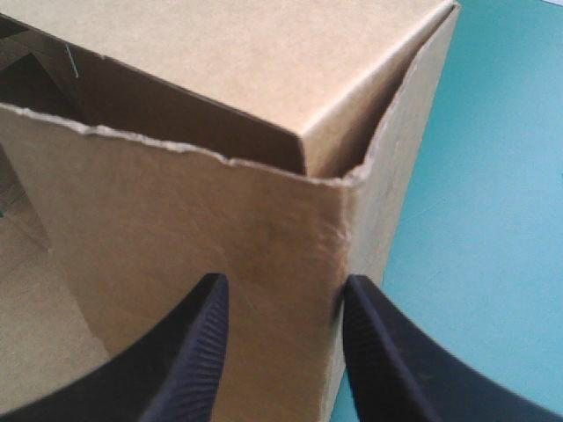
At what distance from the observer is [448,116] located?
0.361 m

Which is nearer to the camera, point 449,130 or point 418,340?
point 418,340

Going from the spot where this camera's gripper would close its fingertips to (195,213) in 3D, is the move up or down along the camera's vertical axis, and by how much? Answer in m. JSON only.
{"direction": "up", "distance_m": 0.026}

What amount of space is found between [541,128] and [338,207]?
318 mm

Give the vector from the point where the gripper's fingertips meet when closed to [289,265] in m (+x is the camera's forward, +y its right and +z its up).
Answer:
(-0.010, 0.001, 0.013)

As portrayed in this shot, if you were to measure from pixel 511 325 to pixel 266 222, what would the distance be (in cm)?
21.6

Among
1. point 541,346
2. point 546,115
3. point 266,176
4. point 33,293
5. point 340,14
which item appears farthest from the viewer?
point 546,115

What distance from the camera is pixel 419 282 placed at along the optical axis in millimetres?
275

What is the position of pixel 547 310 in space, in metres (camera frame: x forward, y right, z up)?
(0.259, 0.158, -0.071)

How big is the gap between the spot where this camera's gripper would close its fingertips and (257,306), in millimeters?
13

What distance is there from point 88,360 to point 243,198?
218 mm

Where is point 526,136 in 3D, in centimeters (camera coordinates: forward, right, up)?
(34.0, 19.0, 4.2)

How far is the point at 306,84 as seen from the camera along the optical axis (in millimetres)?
115

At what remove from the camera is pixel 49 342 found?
27.4 centimetres

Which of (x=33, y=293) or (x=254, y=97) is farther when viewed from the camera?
(x=33, y=293)

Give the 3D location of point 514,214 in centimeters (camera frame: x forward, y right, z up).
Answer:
(30.0, 16.0, -1.6)

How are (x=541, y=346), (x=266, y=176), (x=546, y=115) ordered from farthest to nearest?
(x=546, y=115) > (x=541, y=346) > (x=266, y=176)

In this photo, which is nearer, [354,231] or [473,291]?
[354,231]

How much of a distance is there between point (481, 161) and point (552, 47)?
0.160 meters

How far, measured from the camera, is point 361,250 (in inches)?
5.14

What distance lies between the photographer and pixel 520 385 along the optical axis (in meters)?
0.237

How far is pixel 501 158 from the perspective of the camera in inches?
12.98

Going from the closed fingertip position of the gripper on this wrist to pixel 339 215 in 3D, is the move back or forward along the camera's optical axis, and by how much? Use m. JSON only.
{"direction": "back", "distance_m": 0.026}

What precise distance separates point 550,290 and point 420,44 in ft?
0.660

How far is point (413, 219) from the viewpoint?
1.000 feet

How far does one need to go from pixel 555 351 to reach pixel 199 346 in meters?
0.240

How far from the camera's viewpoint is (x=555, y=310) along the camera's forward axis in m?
0.259
